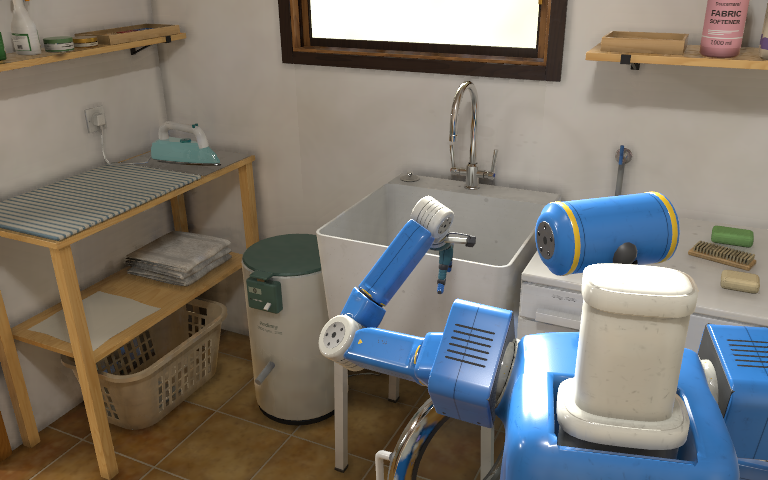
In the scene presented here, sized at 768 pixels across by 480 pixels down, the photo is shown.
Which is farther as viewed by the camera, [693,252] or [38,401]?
[38,401]

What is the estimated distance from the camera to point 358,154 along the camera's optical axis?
246.4cm

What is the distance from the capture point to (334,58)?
2352mm

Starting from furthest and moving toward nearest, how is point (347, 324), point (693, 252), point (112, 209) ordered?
point (112, 209) → point (693, 252) → point (347, 324)

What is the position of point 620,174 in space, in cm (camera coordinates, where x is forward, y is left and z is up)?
(205.3, -70.7, 19.6)

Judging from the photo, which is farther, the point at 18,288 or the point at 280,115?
the point at 280,115

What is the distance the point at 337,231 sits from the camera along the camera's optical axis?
2.021 m

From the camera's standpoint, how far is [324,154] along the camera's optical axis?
2528 millimetres

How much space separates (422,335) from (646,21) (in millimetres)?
1068

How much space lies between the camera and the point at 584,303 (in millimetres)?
913

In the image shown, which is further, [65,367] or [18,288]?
[65,367]

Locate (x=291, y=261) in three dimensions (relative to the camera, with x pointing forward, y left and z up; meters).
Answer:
(2.316, 0.312, -0.073)

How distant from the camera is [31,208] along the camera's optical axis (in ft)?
6.932

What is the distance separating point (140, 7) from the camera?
101.45 inches

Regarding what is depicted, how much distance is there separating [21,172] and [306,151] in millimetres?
955

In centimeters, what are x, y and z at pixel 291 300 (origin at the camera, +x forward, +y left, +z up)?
(226.5, 30.5, -20.0)

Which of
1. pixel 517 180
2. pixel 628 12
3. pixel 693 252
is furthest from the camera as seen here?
pixel 517 180

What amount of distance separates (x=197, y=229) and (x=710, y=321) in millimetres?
2105

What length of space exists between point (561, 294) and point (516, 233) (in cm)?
52.6

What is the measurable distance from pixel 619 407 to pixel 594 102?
4.347 feet

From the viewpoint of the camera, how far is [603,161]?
2.094 metres

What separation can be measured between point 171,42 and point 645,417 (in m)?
2.313

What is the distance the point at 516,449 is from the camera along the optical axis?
94.4 cm
